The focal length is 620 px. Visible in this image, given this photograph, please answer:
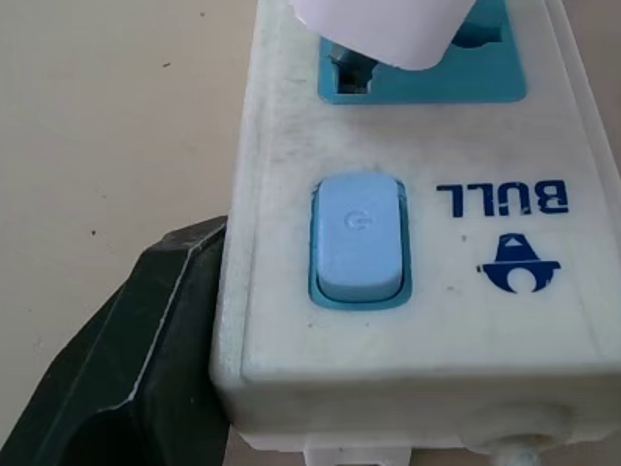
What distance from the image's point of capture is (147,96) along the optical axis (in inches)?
5.75

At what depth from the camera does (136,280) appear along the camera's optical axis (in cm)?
7.6

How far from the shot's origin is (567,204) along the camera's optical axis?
0.261 feet

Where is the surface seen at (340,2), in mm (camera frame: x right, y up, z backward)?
(4, 31, -80)

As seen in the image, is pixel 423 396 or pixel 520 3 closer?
pixel 423 396

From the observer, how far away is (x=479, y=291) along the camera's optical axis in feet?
0.245

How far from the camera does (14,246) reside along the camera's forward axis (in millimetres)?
125

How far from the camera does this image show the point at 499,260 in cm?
7.6

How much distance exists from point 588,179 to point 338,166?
3.5cm

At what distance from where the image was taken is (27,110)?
0.468 ft

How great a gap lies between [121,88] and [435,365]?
108mm

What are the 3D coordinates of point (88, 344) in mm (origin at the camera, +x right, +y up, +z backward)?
(-23, -12, -68)

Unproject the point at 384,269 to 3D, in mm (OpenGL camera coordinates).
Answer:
(9, -4, -75)

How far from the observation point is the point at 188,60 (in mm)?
153

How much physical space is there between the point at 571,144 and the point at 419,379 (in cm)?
4.0

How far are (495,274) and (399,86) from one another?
34 millimetres

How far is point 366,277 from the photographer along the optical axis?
0.075m

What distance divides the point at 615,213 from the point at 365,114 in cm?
3.8

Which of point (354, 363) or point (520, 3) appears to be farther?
point (520, 3)
